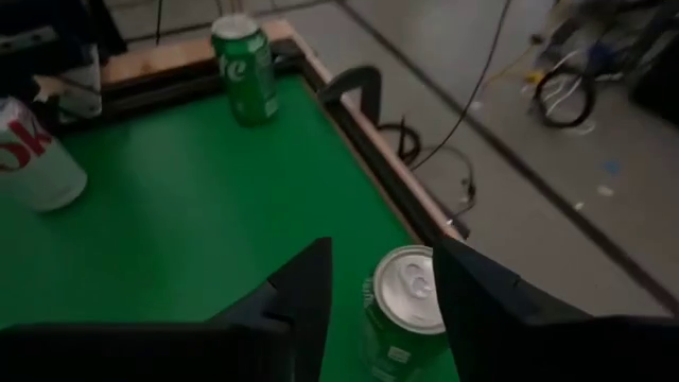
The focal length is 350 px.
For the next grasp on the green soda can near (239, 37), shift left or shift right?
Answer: left
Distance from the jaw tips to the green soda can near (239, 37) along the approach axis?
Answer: around 319 millimetres
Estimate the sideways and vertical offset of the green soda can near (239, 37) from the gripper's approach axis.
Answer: left by 126 millimetres, then up by 82 millimetres
